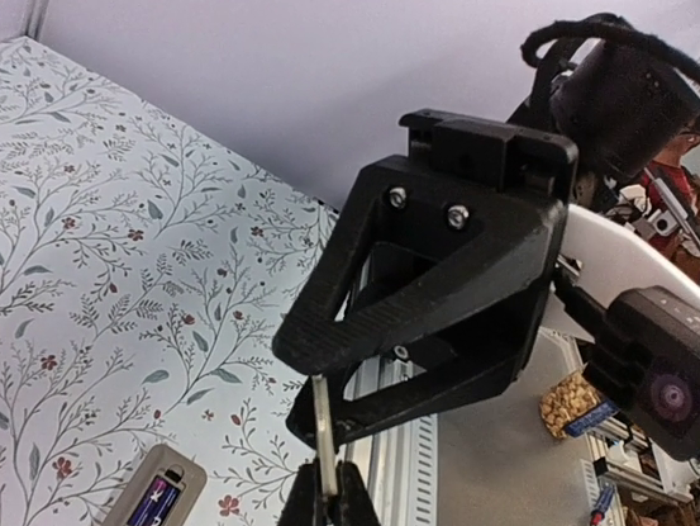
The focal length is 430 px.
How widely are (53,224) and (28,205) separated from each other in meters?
0.039

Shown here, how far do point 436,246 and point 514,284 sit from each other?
27mm

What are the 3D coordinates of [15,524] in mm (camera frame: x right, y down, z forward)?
(-220, 176, 190)

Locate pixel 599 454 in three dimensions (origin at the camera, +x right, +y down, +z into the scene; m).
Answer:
(0.454, 0.343, 0.642)

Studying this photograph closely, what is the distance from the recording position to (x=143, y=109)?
1.918ft

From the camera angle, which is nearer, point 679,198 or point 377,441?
point 377,441

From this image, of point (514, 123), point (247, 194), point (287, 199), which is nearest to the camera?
point (514, 123)

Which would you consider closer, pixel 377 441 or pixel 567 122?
pixel 567 122

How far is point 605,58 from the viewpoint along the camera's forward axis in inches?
5.74

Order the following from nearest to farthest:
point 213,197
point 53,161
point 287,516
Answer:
point 287,516
point 53,161
point 213,197

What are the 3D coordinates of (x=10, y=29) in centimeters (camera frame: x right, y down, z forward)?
(-59.2, -41.4, 51.8)

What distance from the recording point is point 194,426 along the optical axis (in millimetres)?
325

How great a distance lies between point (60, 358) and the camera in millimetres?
291

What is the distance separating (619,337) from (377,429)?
75 millimetres

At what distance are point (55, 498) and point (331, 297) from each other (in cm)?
27.5

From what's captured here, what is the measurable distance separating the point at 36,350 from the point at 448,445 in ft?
1.439

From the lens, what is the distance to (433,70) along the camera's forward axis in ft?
1.951

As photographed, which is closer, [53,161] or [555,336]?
[53,161]

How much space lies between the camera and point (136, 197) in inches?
18.09

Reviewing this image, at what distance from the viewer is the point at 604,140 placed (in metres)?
0.158

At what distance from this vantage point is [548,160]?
122mm

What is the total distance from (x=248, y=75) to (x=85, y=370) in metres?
0.505

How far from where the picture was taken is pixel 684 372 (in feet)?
0.293
